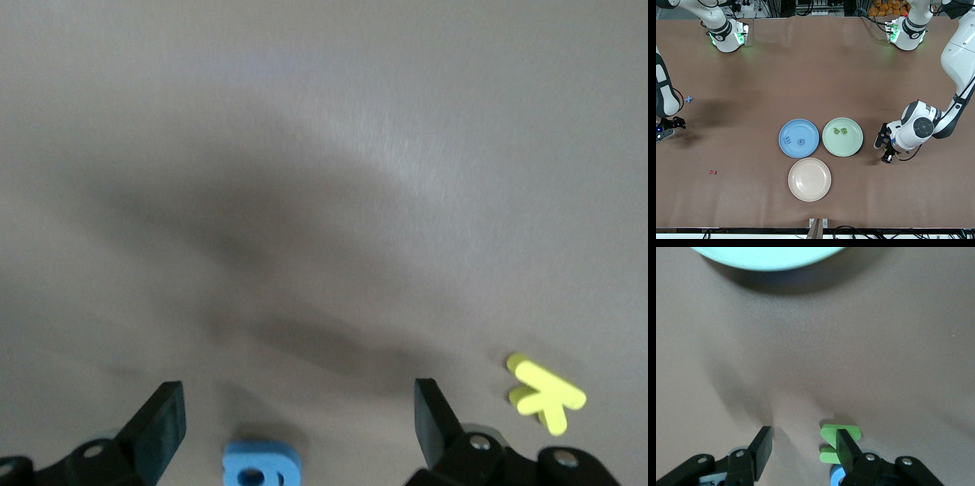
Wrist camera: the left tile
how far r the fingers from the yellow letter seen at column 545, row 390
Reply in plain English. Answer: 0.105 metres from the fingertips.
